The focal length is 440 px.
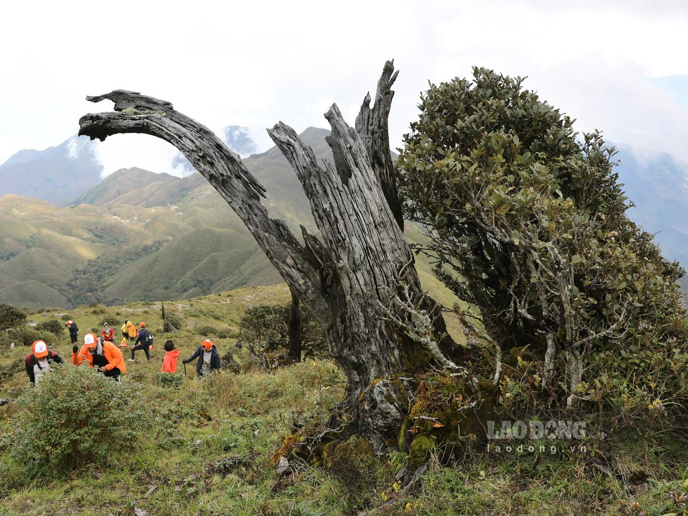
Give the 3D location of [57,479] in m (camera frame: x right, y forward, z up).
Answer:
(-4.53, 6.71, -3.49)

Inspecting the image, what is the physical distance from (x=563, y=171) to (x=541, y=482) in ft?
15.0

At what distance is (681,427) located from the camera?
5.06 meters

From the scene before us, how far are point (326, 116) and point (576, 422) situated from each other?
20.1 ft

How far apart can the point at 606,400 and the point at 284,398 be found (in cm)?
708

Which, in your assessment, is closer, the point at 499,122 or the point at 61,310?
the point at 499,122

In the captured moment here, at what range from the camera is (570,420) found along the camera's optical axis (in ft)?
17.0

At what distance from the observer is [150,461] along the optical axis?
7313 mm

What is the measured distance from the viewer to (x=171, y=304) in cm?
4658

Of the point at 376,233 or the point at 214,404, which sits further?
the point at 214,404

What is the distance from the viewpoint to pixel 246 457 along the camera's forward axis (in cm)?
712

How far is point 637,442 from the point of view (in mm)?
4978

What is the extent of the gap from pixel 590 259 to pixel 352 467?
391 cm

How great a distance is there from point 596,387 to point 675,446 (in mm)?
973

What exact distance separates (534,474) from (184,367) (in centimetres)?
1128

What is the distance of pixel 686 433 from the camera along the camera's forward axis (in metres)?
5.06

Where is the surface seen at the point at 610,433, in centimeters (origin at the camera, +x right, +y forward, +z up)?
(286, 502, -189)

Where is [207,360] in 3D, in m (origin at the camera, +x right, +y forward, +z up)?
(-4.34, 13.73, -3.26)

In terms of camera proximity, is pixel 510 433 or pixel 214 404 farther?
pixel 214 404

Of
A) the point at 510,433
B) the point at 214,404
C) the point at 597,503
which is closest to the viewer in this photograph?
the point at 597,503

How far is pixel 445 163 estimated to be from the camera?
6.32 m

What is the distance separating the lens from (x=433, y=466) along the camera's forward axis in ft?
17.5

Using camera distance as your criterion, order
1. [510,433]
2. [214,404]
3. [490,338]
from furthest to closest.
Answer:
[214,404] > [490,338] > [510,433]
